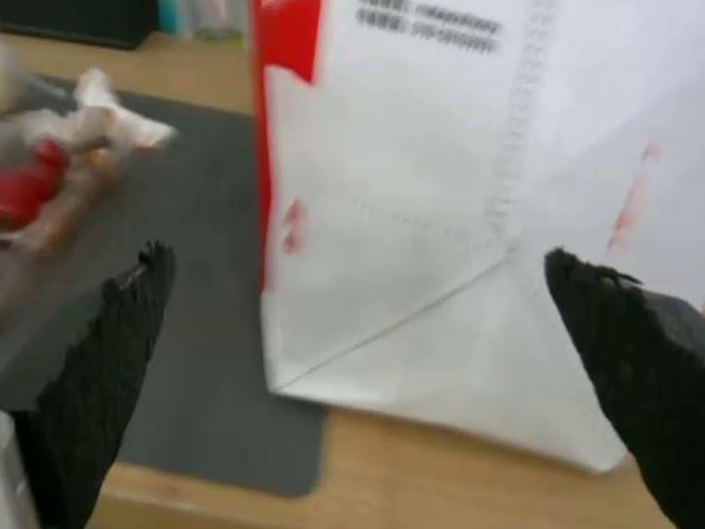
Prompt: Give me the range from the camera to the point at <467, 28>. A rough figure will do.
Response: About 186 mm.

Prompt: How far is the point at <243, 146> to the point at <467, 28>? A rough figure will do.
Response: 338 mm

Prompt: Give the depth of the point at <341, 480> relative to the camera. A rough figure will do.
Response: About 240 mm from the camera.

